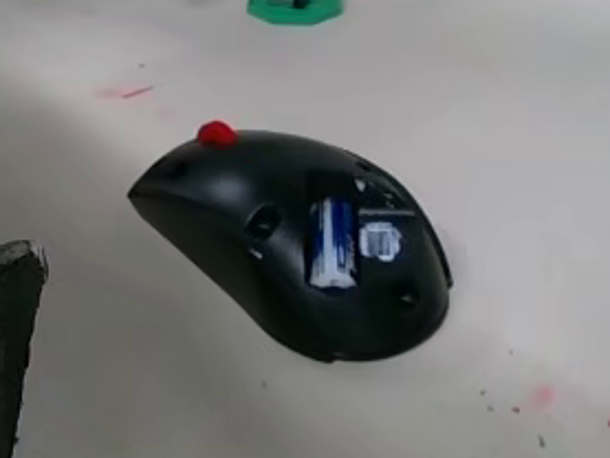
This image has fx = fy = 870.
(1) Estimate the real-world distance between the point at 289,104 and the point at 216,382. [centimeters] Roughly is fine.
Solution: Approximately 15 cm.
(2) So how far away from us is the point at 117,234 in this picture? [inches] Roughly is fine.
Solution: Approximately 11 in.
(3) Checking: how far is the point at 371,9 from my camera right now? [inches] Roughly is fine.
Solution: Approximately 17 in.
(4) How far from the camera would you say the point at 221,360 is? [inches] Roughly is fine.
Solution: Approximately 9 in.
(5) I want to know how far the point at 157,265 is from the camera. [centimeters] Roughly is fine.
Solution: Approximately 27 cm.
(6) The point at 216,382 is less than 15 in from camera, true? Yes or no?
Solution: Yes.
